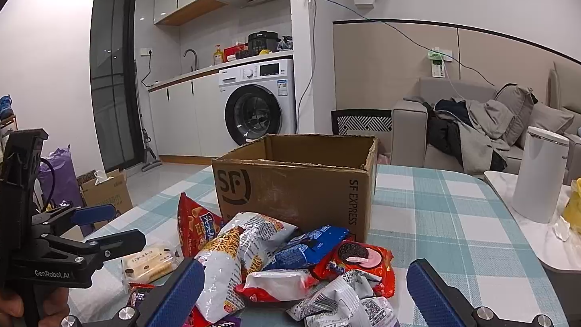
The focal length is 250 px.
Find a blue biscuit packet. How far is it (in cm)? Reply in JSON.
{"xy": [301, 252], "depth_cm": 21.4}
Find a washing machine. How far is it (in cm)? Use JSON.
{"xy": [257, 93], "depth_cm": 163.7}
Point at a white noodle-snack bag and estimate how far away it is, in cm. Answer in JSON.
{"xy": [264, 234], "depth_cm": 25.7}
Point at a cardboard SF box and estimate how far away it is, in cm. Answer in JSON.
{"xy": [310, 182], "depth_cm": 25.8}
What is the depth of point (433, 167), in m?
1.19
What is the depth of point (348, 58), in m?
1.87
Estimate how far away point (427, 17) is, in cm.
145.9
